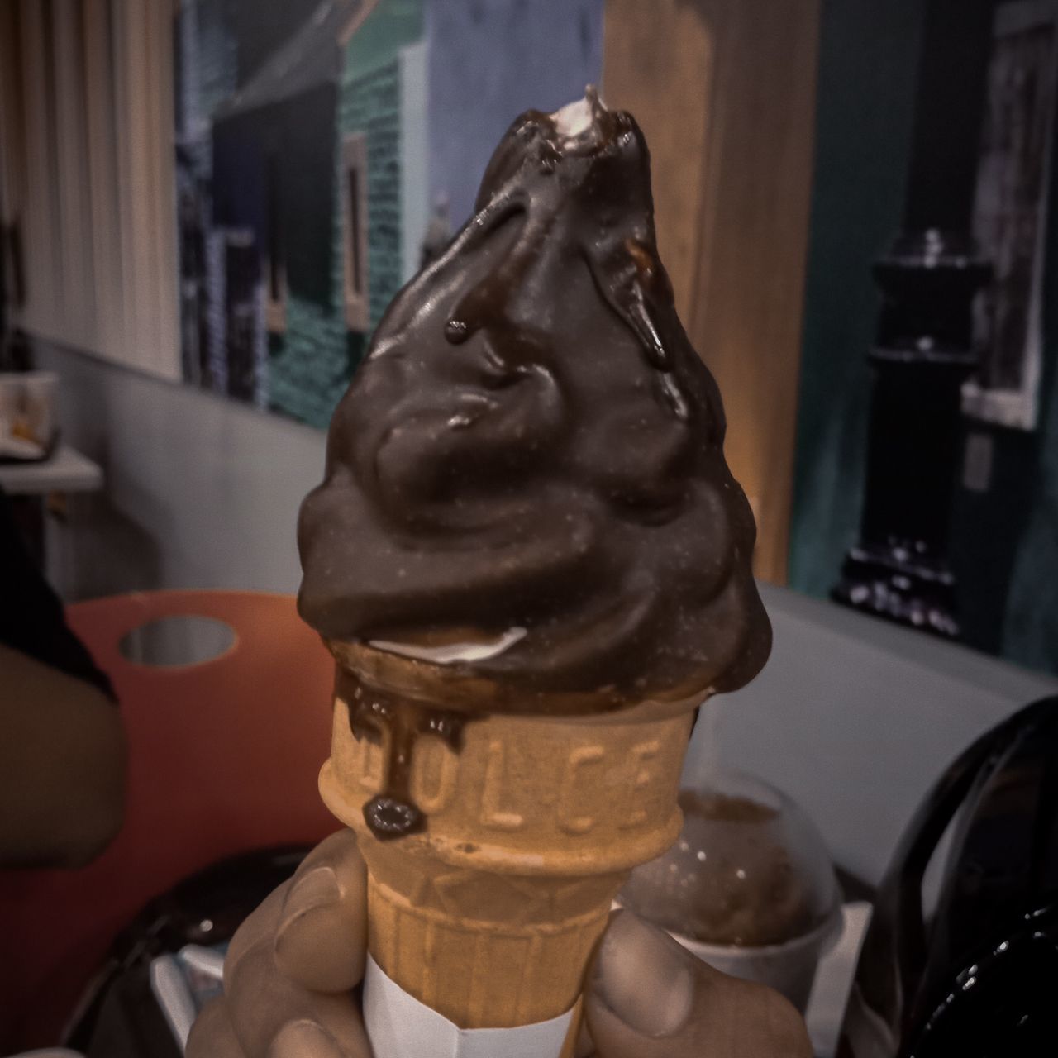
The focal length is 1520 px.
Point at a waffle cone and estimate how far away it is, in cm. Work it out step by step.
Position in the image: (507, 845)
Opposite edges: (393, 978), (643, 705)
Size in pixels = √((643 − 393)² + (978 − 705)²) = 370 px
True size ≈ 5.9 cm
Depth = focal length × true size ÷ size in pixels = 1520 × 5.9 ÷ 370 = 24.2 cm
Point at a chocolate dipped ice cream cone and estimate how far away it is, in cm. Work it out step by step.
Position in the image: (521, 580)
Opposite edges: (484, 1024), (574, 106)
Size in pixels = √((574 − 484)² + (1024 − 106)²) = 922 px
True size ≈ 14.4 cm
Depth = focal length × true size ÷ size in pixels = 1520 × 14.4 ÷ 922 = 23.7 cm
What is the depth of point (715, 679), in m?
0.235
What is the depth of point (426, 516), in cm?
23.2
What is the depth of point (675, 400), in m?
0.239
